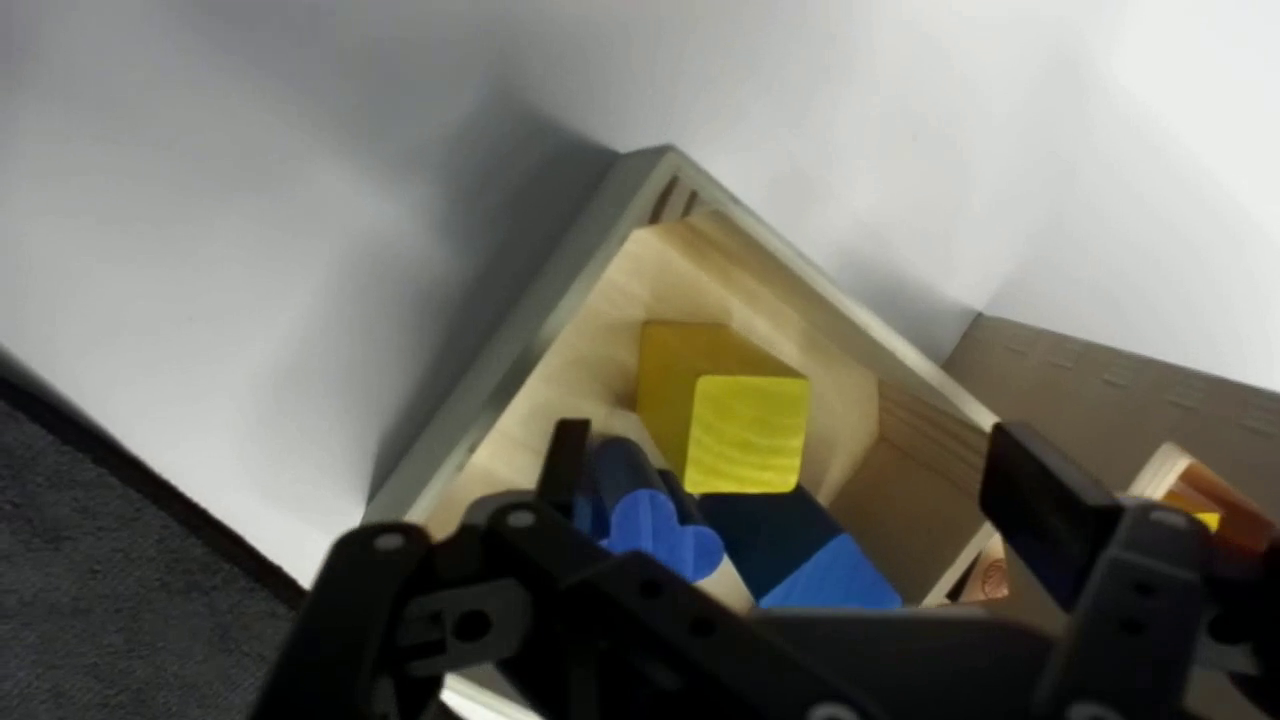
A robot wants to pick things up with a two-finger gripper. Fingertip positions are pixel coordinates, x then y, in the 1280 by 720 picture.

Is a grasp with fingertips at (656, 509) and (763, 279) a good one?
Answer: No

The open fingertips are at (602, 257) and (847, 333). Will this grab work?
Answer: No

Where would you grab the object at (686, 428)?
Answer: [[589, 397], [818, 383]]

